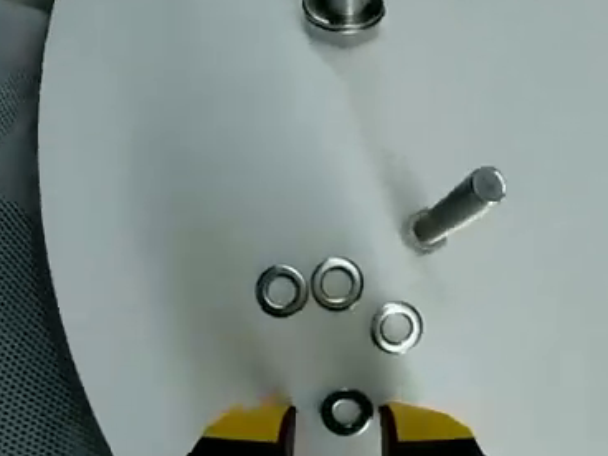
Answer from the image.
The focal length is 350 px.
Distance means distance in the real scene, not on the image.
### How far is the point at (66, 349) located from the point at (479, 172)? Reply in plain English.
Somewhere around 0.184 m.

### I want to know how far the point at (228, 55) is from the point at (95, 306). Reply in plain English.
0.131 m

### Which would the camera see as farther away: the point at (479, 172) or the point at (503, 167)? Reply in plain English.
It would be the point at (503, 167).

### The point at (66, 349) — depth? Reply in plain English.
Approximately 0.136 m.

### What's the 3D distance the point at (240, 114) to the point at (410, 309)? Reply in plain English.
Looks like 0.106 m.

### Could you estimate how far the point at (95, 306) is from the camera? Reply in plain English.
I'd say 0.133 m.

